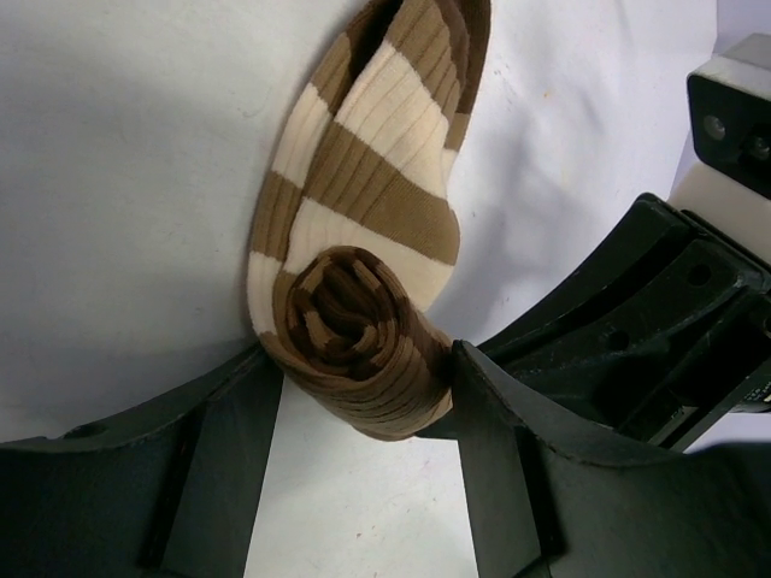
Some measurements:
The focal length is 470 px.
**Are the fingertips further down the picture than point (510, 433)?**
no

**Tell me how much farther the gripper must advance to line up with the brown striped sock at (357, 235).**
approx. 1.2 inches

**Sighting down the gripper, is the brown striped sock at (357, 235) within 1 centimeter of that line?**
no

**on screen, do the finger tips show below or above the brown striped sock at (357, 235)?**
below

